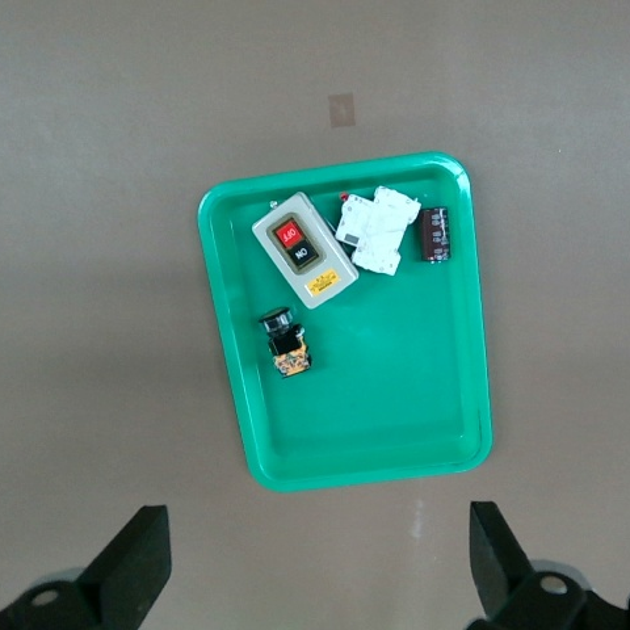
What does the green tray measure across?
approx. 26.6 cm
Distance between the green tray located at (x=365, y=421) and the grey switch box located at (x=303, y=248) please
approx. 20.6 cm
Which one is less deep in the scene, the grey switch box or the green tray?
the grey switch box
